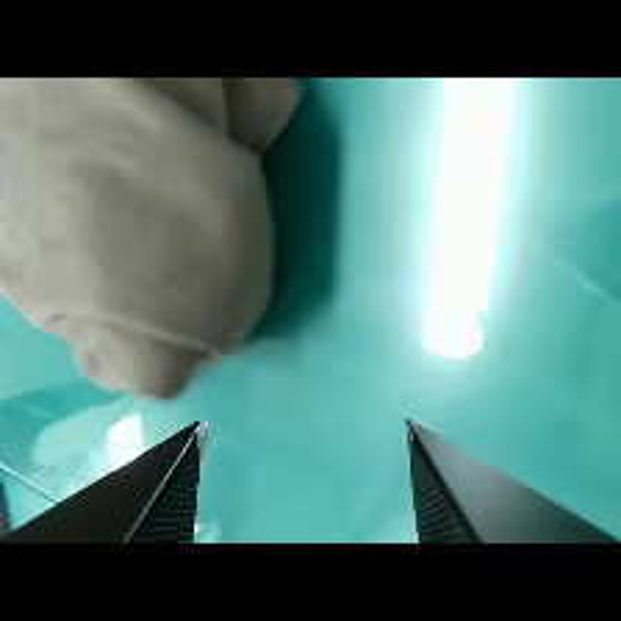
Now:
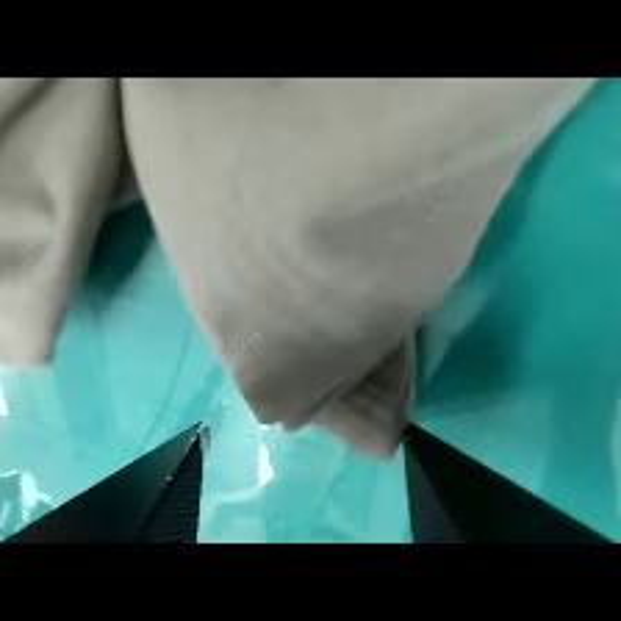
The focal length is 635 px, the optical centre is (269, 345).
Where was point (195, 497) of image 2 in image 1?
on the gripper
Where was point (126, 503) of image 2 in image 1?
on the gripper
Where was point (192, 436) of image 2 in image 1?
on the gripper
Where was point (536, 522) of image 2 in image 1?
on the gripper
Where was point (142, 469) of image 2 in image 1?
on the gripper
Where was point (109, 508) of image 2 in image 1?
on the gripper
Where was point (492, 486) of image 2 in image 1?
on the gripper
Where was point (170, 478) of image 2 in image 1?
on the gripper
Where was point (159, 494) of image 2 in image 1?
on the gripper
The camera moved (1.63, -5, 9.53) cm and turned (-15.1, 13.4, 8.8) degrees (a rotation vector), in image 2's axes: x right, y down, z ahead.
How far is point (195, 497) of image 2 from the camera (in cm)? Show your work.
Match in image 1: it moves with the camera, so can't triangulate
Depth by eye ~ 15.5 cm
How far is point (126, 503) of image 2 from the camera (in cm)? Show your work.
Match in image 1: it moves with the camera, so can't triangulate
Depth by eye ~ 11.9 cm
